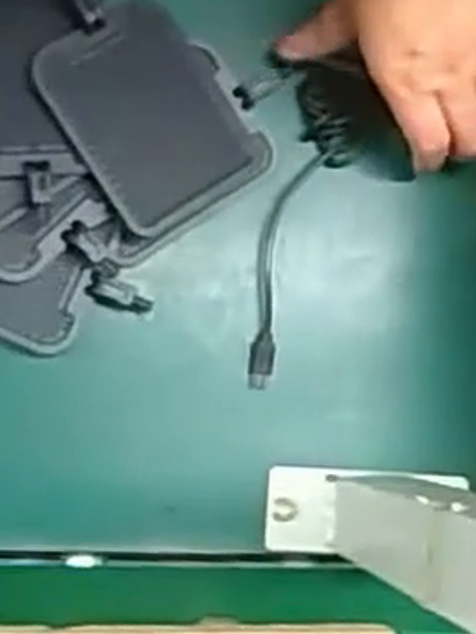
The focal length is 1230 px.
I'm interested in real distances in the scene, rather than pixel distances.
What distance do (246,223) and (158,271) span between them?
5.0 cm

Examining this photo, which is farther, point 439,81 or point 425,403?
point 425,403

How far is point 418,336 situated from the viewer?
2.033ft

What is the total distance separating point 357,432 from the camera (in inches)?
24.01

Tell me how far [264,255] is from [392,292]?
68 mm

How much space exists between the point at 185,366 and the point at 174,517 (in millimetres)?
73

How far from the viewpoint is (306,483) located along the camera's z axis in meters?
0.598

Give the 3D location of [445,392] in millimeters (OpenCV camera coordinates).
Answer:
(104, 38, 619)

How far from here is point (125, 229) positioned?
0.583 metres

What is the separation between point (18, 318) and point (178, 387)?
0.278 feet

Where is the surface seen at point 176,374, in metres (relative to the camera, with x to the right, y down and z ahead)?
(-0.030, 0.028, 0.600)

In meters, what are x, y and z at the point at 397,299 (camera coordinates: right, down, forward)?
(0.080, -0.009, 0.620)

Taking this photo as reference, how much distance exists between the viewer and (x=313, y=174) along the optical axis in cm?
61.1

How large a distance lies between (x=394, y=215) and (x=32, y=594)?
278mm

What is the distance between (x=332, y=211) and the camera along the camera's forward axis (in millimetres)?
614

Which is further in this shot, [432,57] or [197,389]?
[197,389]

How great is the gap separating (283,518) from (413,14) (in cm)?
24.3

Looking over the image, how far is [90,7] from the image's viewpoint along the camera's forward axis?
0.577 meters

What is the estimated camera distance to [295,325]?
608 millimetres

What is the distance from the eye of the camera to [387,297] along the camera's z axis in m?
0.619

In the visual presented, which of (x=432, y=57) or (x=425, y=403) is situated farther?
(x=425, y=403)
